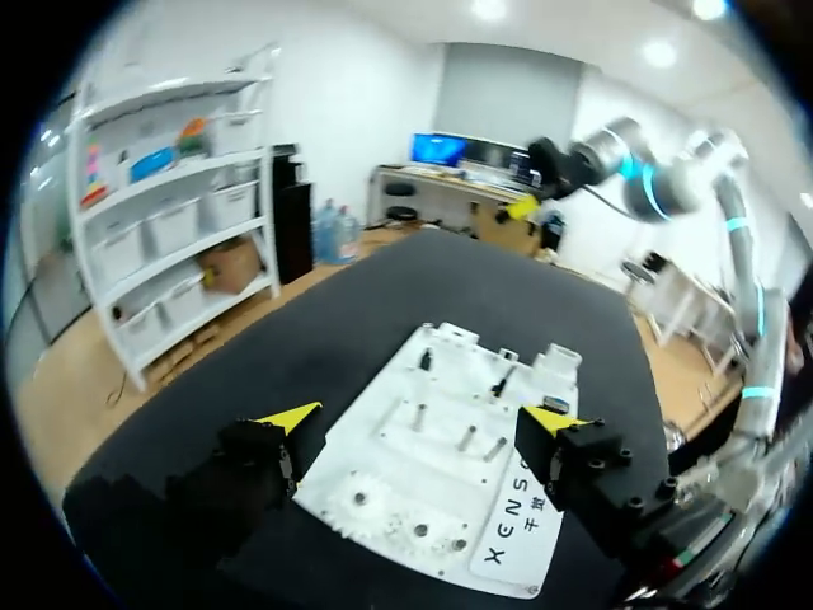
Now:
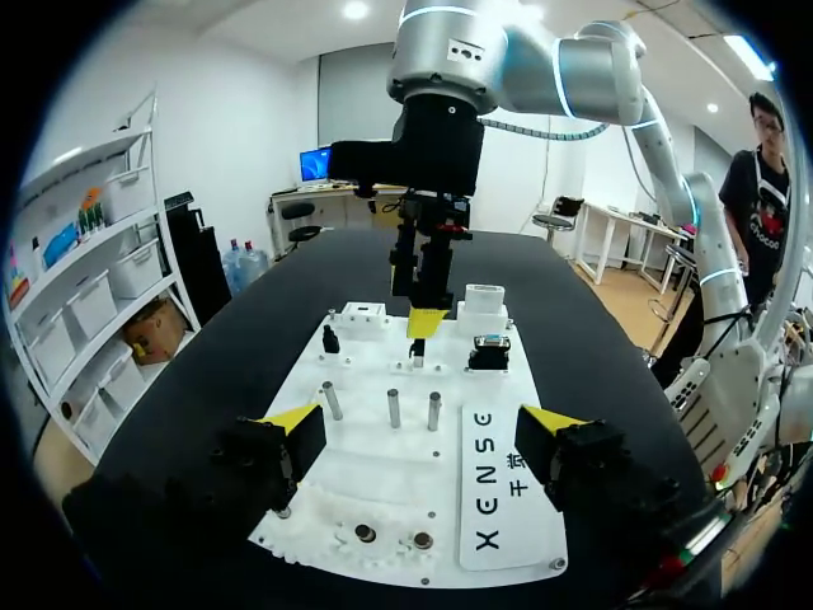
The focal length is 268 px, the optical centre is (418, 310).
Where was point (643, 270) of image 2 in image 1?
[706, 346]
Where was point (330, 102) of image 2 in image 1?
[453, 91]
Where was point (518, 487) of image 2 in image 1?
[532, 524]
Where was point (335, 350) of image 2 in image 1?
[427, 368]
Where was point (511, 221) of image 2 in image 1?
[599, 256]
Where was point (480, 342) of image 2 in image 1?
[547, 401]
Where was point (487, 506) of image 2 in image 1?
[504, 531]
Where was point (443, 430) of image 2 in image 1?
[495, 463]
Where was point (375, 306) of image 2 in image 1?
[469, 335]
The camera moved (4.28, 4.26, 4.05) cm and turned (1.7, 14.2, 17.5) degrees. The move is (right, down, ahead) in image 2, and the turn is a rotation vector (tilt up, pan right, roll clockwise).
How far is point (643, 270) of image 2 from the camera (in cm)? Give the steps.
In image 1: (706, 346)
Lens distortion: too large to triangulate
Depth by eye ≈ 254.1 cm
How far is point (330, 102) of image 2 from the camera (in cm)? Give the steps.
In image 1: (453, 91)
Lens distortion: too large to triangulate
Depth by eye ≈ 250.0 cm
